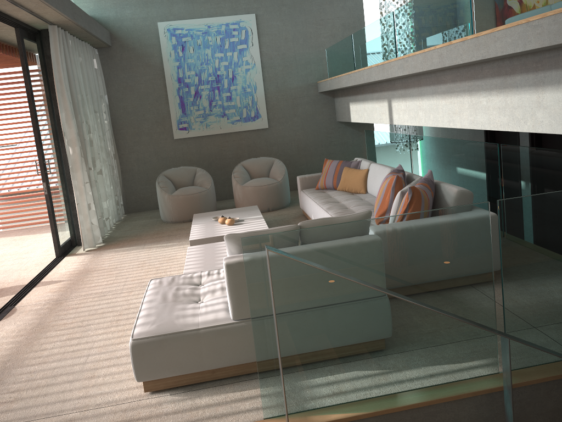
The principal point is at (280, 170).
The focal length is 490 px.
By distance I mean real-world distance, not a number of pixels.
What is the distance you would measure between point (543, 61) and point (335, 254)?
6.98 feet

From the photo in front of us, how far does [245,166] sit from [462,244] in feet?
18.9

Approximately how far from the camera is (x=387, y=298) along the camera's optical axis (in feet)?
8.39

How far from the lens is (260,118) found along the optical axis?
351 inches

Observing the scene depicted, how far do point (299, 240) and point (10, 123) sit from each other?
7.72 meters

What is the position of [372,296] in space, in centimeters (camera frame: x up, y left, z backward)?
(-66, -48, -254)

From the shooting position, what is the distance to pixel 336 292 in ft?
8.24

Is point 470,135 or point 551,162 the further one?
point 470,135

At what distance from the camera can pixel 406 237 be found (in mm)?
2534

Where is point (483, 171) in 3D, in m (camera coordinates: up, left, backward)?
(-0.01, -2.19, -5.26)

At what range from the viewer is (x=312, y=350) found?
8.30ft

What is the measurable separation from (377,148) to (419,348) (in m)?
6.18

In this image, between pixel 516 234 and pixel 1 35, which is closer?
pixel 516 234

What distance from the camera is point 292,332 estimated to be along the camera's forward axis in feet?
8.21

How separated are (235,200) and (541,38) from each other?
18.2ft

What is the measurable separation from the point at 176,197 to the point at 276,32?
3560 millimetres

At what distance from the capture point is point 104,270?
18.0ft

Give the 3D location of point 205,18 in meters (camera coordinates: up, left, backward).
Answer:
(2.67, 1.33, -8.57)

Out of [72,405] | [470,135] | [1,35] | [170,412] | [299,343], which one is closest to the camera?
[299,343]

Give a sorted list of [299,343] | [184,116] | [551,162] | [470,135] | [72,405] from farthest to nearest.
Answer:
[184,116]
[470,135]
[551,162]
[72,405]
[299,343]

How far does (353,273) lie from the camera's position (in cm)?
251

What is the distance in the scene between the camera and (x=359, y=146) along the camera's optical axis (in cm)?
927

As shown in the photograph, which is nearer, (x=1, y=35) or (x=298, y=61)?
(x=1, y=35)
